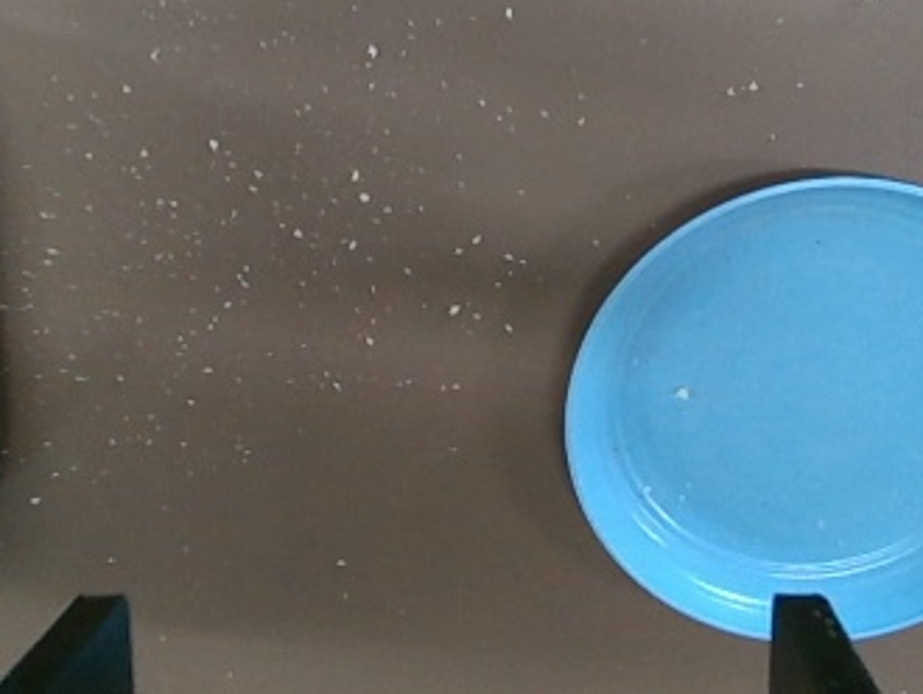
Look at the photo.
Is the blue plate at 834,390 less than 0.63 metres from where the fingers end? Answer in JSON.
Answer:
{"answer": true}
